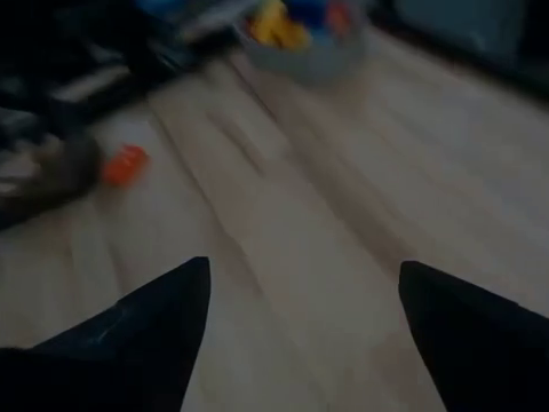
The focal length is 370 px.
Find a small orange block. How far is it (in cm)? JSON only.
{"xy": [122, 164], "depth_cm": 53.2}
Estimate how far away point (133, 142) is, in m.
0.595
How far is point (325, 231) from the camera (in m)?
0.400
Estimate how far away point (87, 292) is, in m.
0.433
